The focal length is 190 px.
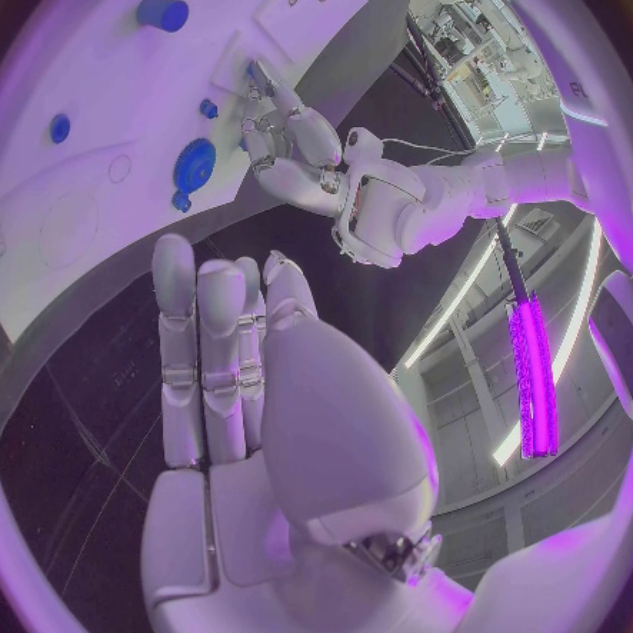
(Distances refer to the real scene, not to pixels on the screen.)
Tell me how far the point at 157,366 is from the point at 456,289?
11.257 feet

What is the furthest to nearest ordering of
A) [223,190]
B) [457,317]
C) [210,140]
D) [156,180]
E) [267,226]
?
[457,317], [267,226], [223,190], [210,140], [156,180]

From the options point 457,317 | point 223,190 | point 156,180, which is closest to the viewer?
point 156,180

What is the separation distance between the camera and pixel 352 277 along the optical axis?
1.095m

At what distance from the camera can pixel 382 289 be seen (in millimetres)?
1121

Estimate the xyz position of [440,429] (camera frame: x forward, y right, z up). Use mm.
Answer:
(2297, 1836, -1300)

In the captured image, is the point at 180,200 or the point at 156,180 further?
the point at 180,200

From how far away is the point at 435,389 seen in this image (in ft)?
8.619

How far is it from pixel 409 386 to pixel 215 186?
8.674 feet

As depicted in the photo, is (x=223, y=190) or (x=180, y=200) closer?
(x=180, y=200)

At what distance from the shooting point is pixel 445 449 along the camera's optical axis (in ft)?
6.836

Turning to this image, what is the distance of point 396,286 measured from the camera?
3.682ft

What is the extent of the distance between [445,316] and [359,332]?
5.448 ft

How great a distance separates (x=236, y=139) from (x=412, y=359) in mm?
2639

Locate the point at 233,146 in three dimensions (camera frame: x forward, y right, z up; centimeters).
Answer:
(23.2, -12.2, 20.7)

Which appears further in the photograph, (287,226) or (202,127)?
(287,226)

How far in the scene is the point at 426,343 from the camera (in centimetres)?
227.4

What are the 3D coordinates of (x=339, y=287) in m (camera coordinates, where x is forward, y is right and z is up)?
(1.106, 0.133, 0.133)

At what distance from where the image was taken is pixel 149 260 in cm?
21.8

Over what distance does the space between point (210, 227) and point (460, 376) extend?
3.197 meters

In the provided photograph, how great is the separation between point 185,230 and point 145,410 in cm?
55.7

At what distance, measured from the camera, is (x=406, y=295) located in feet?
3.745

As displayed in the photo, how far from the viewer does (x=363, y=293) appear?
1.121 m
